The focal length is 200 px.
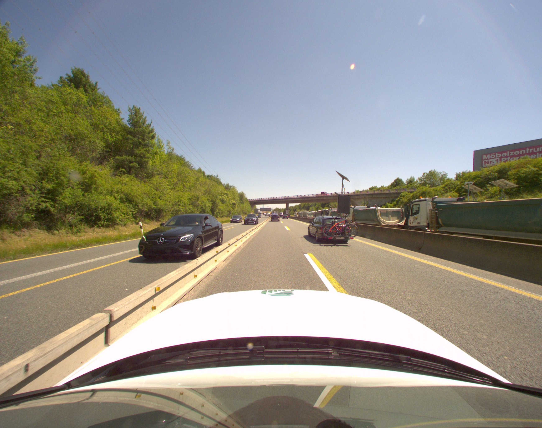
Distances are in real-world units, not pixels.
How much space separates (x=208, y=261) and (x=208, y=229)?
3099 mm

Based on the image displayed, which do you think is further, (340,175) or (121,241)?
(340,175)

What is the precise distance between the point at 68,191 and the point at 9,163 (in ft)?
9.26

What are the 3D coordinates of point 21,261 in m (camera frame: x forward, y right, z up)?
(6.69, -8.38, -1.60)

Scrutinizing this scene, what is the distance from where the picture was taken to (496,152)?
221 feet

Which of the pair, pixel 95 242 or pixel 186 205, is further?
pixel 186 205

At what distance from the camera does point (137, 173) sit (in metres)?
24.0

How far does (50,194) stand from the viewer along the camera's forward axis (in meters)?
12.0

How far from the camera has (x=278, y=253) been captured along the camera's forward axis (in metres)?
7.89

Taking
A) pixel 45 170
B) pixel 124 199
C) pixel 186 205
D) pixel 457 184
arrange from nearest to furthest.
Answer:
pixel 45 170 → pixel 124 199 → pixel 186 205 → pixel 457 184

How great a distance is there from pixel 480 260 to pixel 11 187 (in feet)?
59.4

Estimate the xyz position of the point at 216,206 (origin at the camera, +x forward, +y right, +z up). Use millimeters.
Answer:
(42989, -12381, 1279)

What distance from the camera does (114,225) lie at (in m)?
15.6

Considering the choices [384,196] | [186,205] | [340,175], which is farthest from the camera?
[384,196]

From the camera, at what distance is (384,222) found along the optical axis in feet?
60.7

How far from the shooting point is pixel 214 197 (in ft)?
137

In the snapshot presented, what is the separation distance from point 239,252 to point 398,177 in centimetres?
8489

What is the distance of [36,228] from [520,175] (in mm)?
54805

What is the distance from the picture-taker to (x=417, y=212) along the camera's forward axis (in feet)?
45.8

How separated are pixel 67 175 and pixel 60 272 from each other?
9534 mm

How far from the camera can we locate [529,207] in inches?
293

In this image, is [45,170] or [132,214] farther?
[132,214]

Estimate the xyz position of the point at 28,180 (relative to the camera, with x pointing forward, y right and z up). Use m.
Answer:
(9.58, -11.61, 1.53)
